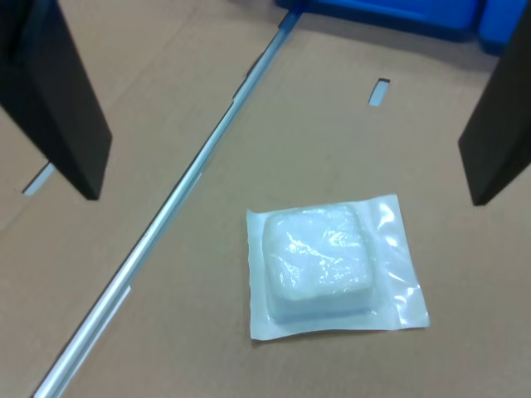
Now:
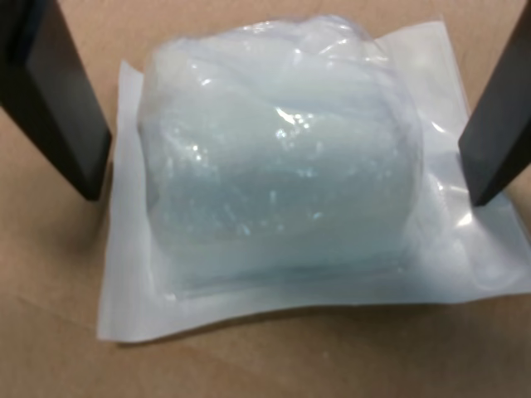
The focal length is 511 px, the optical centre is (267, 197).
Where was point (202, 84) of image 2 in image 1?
[292, 241]
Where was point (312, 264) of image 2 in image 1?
[334, 312]
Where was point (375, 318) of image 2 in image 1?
[358, 335]
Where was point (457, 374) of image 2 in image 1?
[389, 357]
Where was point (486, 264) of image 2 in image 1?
[405, 314]
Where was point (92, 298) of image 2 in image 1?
[245, 323]
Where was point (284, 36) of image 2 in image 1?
[324, 218]
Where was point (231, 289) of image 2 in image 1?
[301, 321]
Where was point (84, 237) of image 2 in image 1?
[238, 296]
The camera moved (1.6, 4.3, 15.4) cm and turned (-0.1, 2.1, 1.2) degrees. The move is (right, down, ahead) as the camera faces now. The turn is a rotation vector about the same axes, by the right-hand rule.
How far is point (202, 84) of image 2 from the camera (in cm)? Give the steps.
In image 1: (292, 241)
Lens distortion: small
Corrected for the turn = (292, 241) rotated by (0.1, -2.1, -1.2) degrees = (274, 240)
Parallax in y = 240 - 84 = 156 px
Pixels from centre = 240 - 197 = 43 px
Depth = (focal length · move down - pixels from centre · move ahead) / parallax = (511 · 4.3 - 43 · 15.4) / 156 = (2197.3 - 662.2) / 156 = 1535.1 / 156 = 9.8 cm
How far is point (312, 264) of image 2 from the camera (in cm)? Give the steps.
In image 1: (334, 312)
Lens distortion: small
Corrected for the turn = (334, 312) rotated by (0.1, -2.1, -1.2) degrees = (317, 309)
Parallax in y = 309 - 264 = 45 px
Pixels from centre = 309 - 197 = 112 px
Depth = (focal length · move down - pixels from centre · move ahead) / parallax = (511 · 4.3 - 112 · 15.4) / 45 = (2197.3 - 1724.8) / 45 = 472.5 / 45 = 10.5 cm
